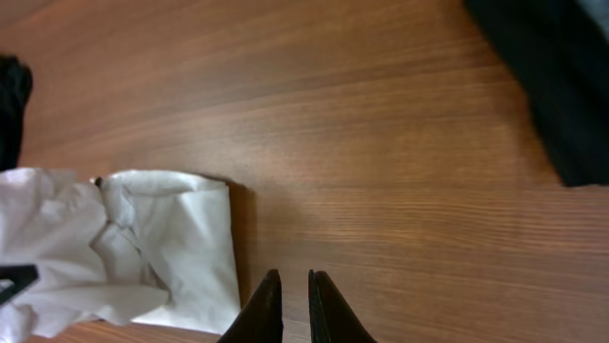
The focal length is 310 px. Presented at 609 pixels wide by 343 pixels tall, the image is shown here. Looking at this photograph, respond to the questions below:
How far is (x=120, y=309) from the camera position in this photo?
298 mm

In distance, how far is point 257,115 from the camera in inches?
13.22

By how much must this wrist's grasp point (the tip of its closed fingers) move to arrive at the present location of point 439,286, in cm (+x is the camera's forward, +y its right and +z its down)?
(16.2, 11.5, 6.2)

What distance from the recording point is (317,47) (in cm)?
31.0

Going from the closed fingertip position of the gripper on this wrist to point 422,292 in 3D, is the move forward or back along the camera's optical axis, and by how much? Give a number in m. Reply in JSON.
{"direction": "forward", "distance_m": 0.167}

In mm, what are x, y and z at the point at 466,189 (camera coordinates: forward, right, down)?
(251, 135, 15)

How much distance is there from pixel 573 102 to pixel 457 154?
80 mm

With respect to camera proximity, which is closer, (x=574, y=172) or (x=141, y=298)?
(x=574, y=172)

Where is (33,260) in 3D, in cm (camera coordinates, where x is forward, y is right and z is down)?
(26.5, -23.2, 7.8)

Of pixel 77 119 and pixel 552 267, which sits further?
pixel 77 119

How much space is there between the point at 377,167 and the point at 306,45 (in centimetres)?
14.4

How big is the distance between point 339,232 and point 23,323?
27.8cm

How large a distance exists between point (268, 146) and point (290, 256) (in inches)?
4.59

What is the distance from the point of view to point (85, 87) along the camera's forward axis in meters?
0.467

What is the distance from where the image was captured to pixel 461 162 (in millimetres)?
253

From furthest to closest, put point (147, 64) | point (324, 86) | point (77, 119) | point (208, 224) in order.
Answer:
point (77, 119)
point (147, 64)
point (208, 224)
point (324, 86)

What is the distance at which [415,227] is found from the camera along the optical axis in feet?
0.872

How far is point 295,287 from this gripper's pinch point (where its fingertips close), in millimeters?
230

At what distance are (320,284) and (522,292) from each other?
0.233m

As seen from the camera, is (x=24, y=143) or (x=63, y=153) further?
(x=24, y=143)

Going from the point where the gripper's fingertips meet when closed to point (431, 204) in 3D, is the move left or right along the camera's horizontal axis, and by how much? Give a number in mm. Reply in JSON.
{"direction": "right", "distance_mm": 110}

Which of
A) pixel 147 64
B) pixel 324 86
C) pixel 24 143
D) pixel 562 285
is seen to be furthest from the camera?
pixel 24 143

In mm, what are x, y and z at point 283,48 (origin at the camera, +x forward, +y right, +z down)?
(326, -20, -129)

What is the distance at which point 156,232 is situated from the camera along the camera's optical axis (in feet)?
1.120

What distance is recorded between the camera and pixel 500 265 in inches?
9.40

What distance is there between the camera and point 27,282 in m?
0.247

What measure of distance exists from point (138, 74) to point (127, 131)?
7.9cm
